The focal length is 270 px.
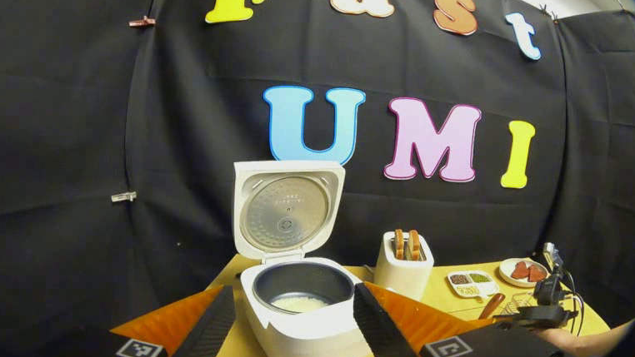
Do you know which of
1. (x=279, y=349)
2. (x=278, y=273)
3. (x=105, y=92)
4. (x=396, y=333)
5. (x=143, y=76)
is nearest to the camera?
(x=396, y=333)

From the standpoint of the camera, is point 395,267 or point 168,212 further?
point 168,212

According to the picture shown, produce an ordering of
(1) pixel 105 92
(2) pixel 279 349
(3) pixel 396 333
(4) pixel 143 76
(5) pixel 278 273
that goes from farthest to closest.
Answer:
(4) pixel 143 76 → (1) pixel 105 92 → (5) pixel 278 273 → (2) pixel 279 349 → (3) pixel 396 333

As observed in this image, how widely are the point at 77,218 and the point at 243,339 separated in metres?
0.626

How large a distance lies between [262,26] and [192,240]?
935 millimetres

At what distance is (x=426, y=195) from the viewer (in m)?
0.896

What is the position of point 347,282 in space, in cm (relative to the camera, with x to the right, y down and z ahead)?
(6.9, 24.9, 52.4)

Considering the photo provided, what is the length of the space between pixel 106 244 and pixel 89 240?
78mm

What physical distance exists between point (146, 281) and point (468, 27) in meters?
1.751

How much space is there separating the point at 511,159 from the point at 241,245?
1.048 meters

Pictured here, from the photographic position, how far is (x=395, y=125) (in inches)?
33.81

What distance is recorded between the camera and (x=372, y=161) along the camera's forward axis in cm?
87.6

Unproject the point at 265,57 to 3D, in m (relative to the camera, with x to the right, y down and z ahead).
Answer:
(-0.168, -0.465, 0.804)

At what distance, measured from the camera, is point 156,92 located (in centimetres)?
78.7

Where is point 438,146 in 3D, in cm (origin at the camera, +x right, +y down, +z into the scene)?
(42.9, -12.4, 86.5)

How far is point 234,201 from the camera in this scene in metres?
0.492

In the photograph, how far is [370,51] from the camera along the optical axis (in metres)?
0.811

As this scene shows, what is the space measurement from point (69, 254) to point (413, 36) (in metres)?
1.417

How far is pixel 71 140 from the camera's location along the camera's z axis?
0.519m

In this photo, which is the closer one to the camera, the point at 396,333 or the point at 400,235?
the point at 396,333

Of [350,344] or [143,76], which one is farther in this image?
[143,76]

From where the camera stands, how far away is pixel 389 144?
869 mm

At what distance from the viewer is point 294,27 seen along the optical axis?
786 millimetres
